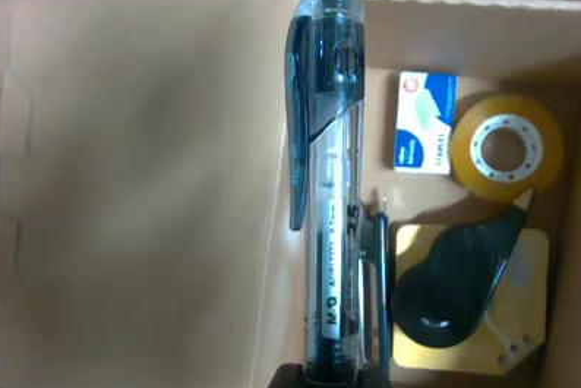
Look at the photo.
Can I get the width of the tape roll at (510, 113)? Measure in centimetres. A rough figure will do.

6 centimetres

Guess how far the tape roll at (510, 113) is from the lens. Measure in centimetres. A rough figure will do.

25 centimetres

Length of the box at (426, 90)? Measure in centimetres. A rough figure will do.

5 centimetres

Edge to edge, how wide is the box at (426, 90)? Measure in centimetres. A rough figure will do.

3 centimetres

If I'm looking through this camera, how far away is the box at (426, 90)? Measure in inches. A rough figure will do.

10 inches

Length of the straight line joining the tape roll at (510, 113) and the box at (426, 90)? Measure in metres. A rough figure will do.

0.04 metres

